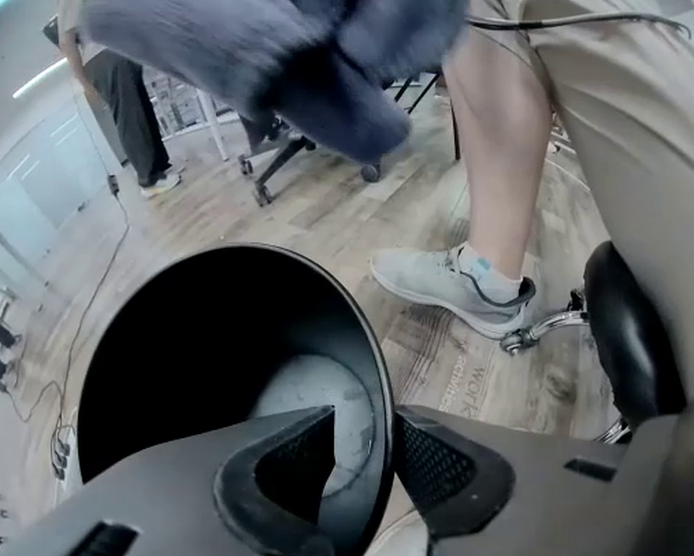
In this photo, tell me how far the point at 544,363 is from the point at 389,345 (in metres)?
0.31

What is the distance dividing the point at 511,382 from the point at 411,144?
3.726ft

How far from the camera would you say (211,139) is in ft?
6.17

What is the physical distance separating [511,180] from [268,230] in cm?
57.3

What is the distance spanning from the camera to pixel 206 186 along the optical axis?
926mm

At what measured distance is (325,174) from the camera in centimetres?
79.1

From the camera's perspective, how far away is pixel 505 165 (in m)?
0.19

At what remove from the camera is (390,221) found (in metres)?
0.56

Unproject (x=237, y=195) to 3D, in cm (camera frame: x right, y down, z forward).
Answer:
(-44.5, -34.4, 78.5)

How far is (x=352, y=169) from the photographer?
0.80m

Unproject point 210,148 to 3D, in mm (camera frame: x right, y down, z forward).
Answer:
(-1201, -1163, 1539)

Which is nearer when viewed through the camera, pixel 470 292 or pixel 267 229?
pixel 470 292

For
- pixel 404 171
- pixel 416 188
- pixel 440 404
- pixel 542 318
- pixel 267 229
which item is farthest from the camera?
pixel 404 171

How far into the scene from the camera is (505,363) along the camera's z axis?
286 mm

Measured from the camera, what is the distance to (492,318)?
0.968 feet

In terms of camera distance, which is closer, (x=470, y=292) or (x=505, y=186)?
(x=505, y=186)

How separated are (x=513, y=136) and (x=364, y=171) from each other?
1.930ft

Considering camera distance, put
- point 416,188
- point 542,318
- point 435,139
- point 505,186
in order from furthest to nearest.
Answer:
1. point 435,139
2. point 416,188
3. point 542,318
4. point 505,186

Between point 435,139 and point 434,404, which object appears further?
point 435,139

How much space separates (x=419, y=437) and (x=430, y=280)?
30.7 cm

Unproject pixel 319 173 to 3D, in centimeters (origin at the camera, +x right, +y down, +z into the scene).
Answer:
(-11.3, -42.5, 80.7)

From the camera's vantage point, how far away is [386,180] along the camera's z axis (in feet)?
2.36

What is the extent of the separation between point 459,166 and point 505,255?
0.75 meters
